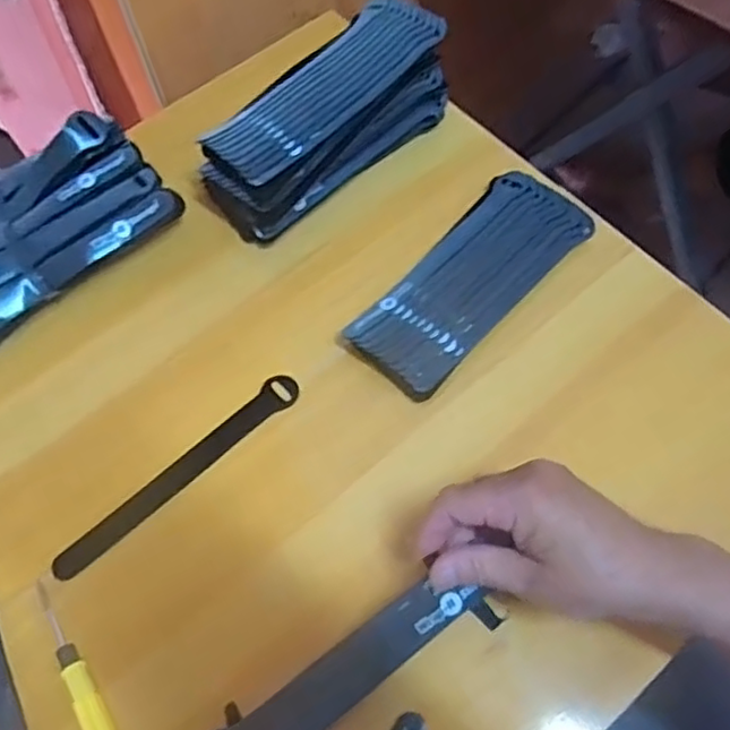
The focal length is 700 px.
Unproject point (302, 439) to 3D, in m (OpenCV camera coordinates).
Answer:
(-0.043, 0.053, 0.493)

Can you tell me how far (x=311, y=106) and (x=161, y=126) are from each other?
6.92 inches

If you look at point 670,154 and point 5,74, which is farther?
point 670,154

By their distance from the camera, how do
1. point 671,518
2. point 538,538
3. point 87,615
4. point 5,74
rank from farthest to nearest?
1. point 5,74
2. point 671,518
3. point 87,615
4. point 538,538

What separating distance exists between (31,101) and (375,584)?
1.950ft

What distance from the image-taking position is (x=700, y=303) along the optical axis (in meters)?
0.520

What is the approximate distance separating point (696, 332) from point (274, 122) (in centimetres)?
35.1

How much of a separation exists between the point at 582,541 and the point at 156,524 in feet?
0.923

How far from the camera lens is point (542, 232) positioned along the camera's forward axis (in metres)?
0.544

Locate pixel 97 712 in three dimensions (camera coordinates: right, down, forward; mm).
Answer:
(-156, 204, 409)

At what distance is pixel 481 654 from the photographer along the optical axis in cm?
76.5

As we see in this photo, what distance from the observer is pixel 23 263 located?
51.7 cm

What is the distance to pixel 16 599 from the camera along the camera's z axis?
0.449 metres

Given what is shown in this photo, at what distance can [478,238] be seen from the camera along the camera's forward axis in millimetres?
541

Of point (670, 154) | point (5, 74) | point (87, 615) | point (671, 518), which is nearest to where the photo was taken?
point (87, 615)

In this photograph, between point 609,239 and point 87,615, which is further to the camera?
point 609,239

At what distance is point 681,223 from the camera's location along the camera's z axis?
0.911 meters

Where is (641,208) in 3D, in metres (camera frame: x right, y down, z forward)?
(0.411, -0.231, 1.046)

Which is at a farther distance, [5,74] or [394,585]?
[5,74]

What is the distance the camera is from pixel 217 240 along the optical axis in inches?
22.48

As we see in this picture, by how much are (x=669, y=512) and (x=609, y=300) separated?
0.585 ft

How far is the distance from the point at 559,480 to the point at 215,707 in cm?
24.5

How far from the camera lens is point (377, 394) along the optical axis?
503mm
